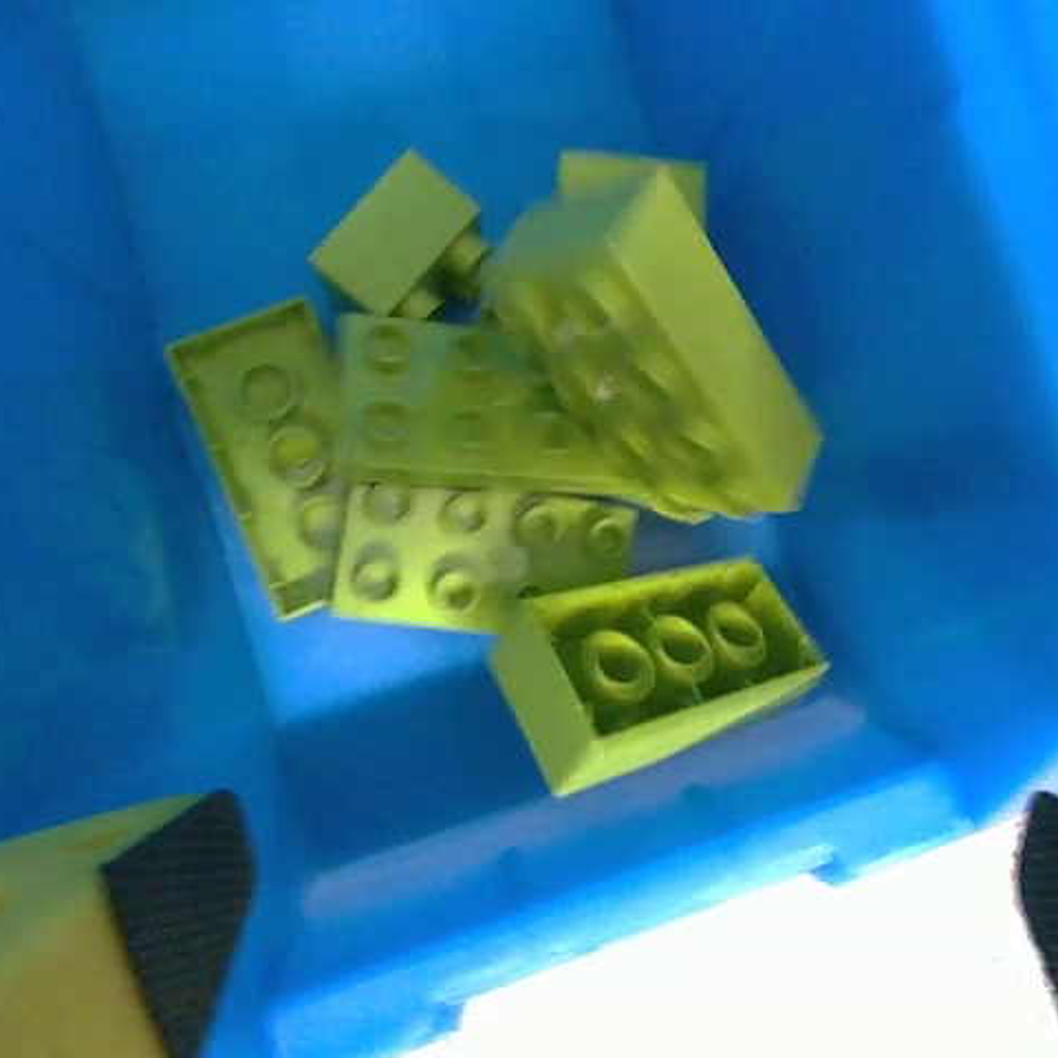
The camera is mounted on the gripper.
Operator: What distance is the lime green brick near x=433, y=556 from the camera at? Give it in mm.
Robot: 174 mm
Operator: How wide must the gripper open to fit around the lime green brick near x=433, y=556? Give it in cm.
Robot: 2.9 cm
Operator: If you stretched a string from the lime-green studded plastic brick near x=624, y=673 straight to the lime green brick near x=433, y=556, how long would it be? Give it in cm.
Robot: 4.8 cm
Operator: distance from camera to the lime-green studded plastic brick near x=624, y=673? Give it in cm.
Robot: 15.5 cm
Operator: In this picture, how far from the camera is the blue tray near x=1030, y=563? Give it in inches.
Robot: 4.9 in
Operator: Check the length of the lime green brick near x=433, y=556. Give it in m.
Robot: 0.058 m
